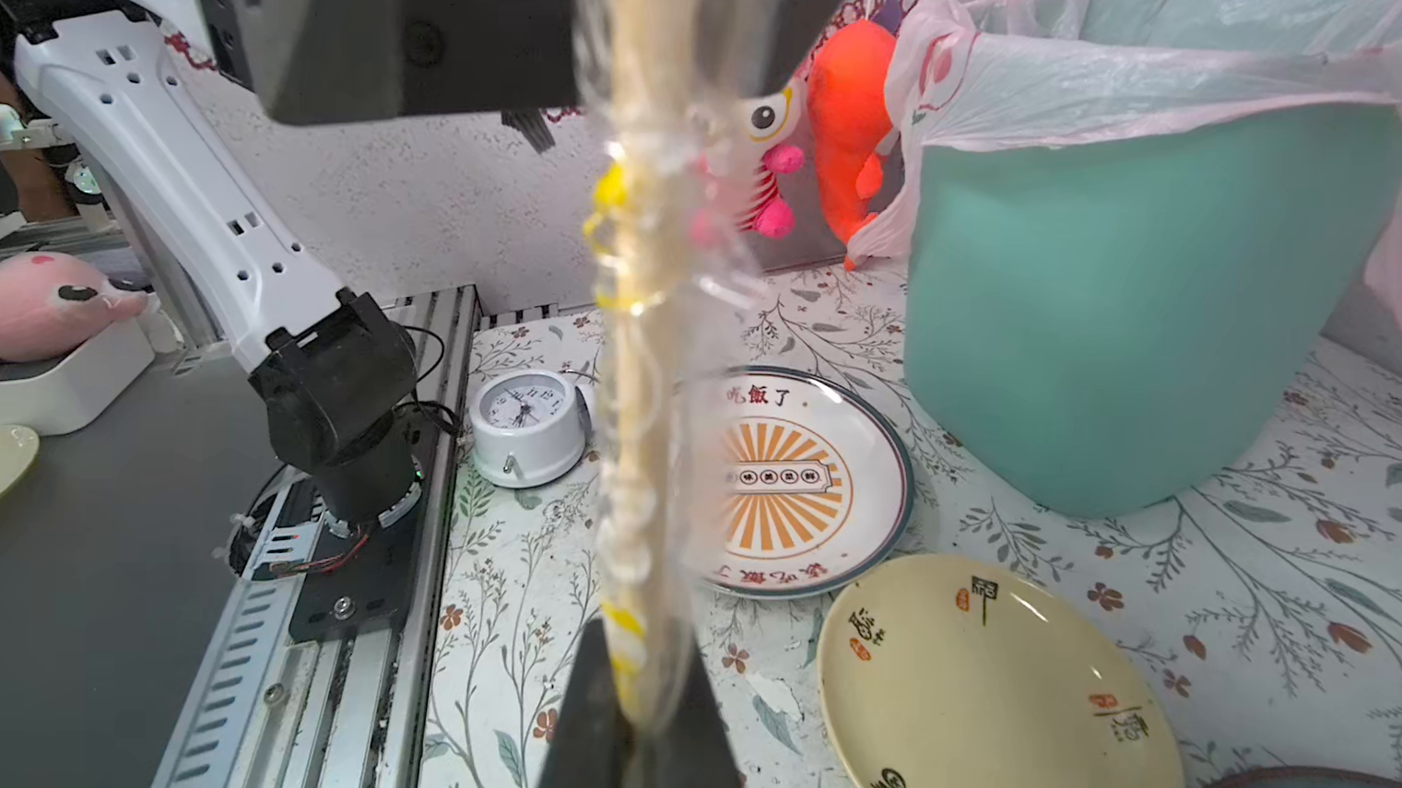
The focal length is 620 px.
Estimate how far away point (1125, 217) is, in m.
0.288
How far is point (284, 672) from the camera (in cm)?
36.2
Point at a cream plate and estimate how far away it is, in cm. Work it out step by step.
Location: (993, 716)
Edges: (824, 713), (1163, 713)
Size in pixels = 1163 − 824 = 339 px
Actual size ≈ 15.2 cm
Depth = focal length × actual size / size in pixels = 620 × 15.2 / 339 = 27.8 cm
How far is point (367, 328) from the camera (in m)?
0.396
